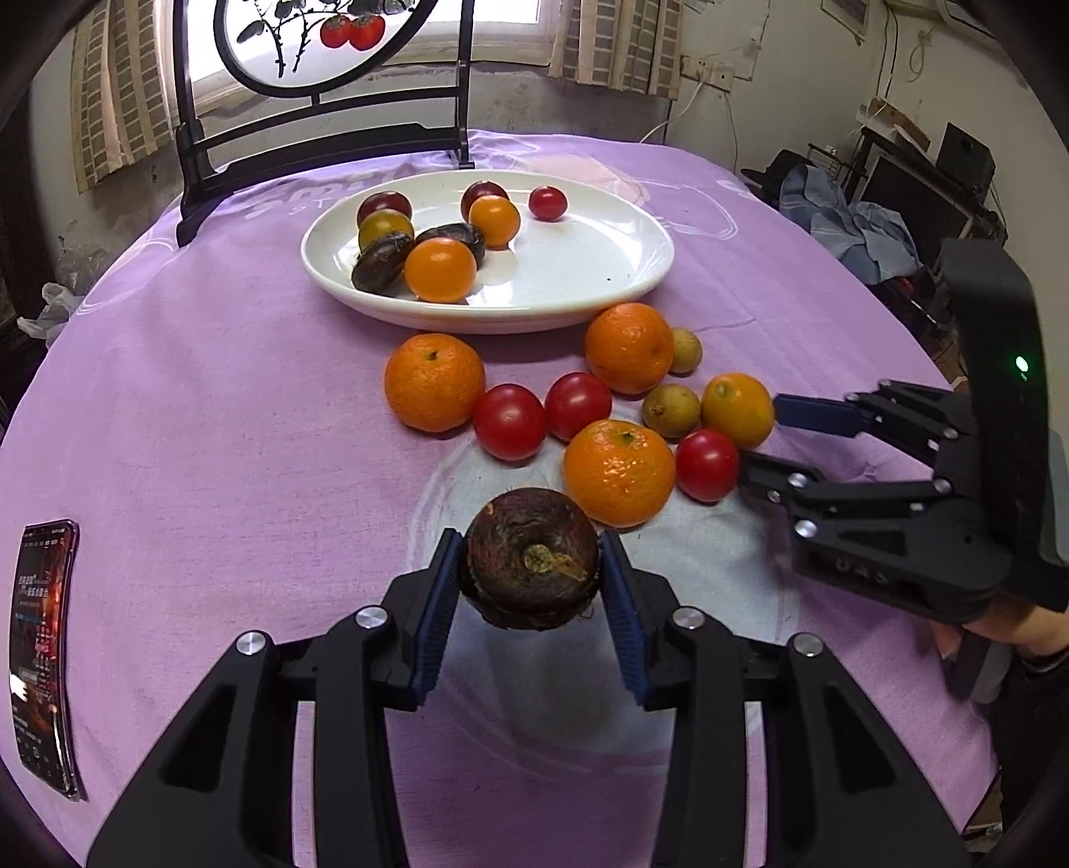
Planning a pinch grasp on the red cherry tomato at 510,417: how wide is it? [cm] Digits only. 2.8
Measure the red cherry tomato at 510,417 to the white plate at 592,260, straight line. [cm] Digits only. 17.0
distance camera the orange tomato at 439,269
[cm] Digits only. 19.5
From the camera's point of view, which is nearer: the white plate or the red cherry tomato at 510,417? red cherry tomato
